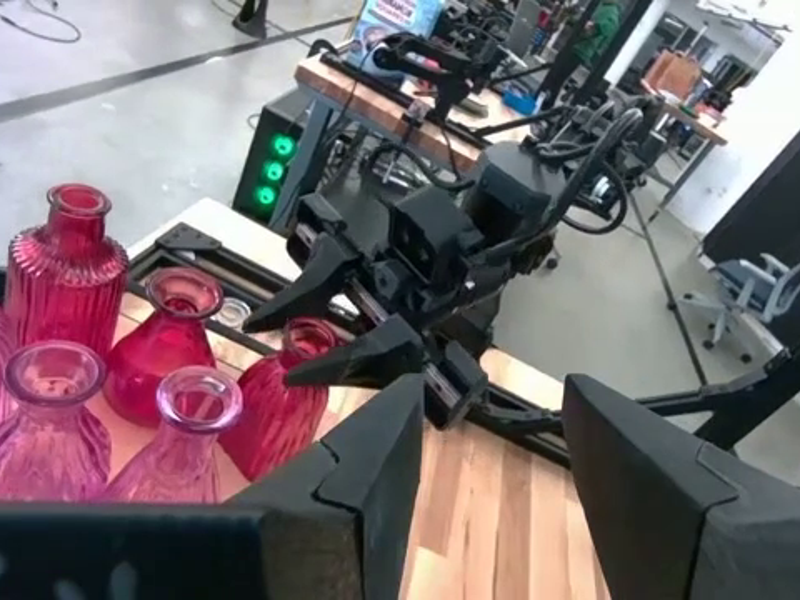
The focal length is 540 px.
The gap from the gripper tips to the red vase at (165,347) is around 30 centimetres.
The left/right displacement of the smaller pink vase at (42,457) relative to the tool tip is 20 centimetres to the left.
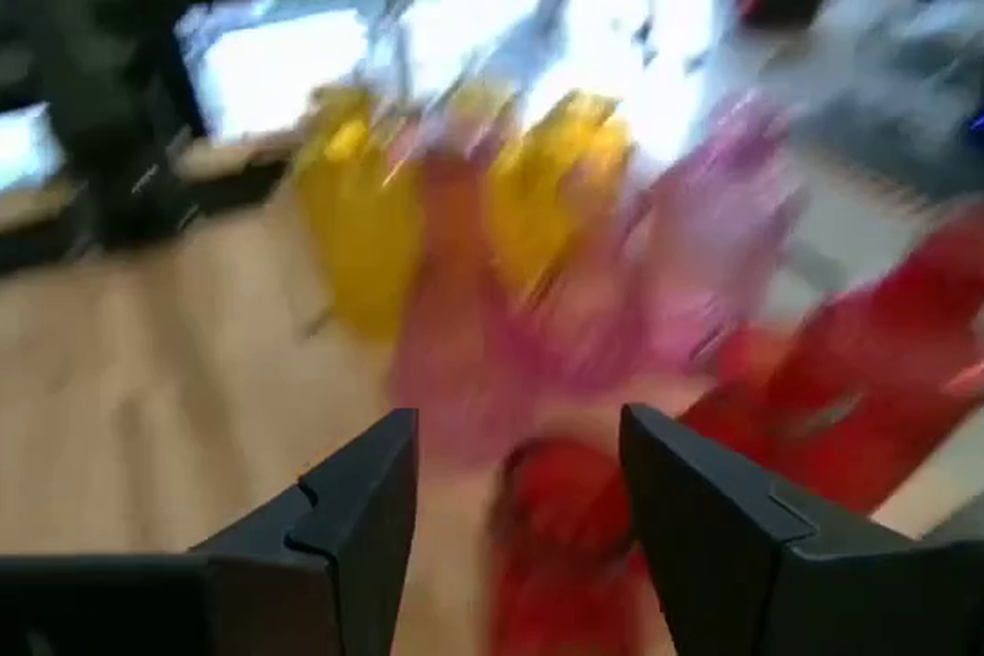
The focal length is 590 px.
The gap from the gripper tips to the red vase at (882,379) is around 14 centimetres.
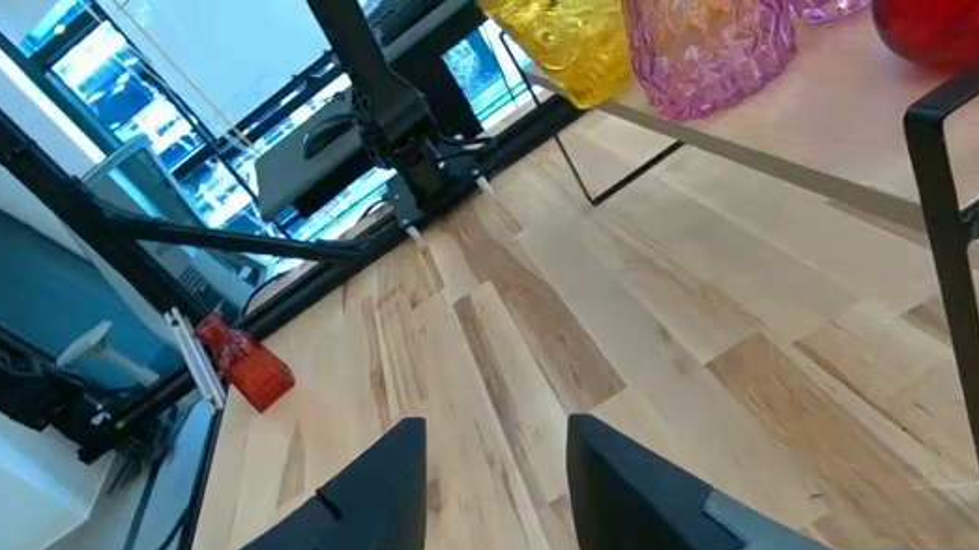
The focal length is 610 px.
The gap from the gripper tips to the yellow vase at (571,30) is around 31 centimetres.
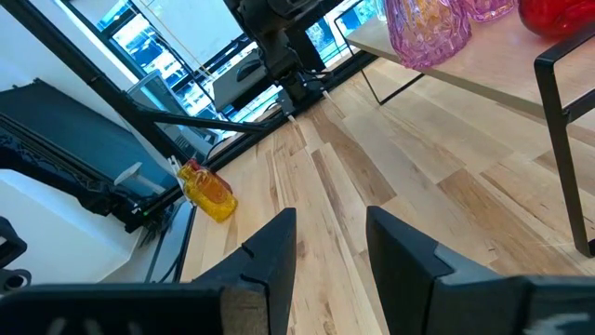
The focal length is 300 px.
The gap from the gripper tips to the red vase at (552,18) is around 21 centimetres.
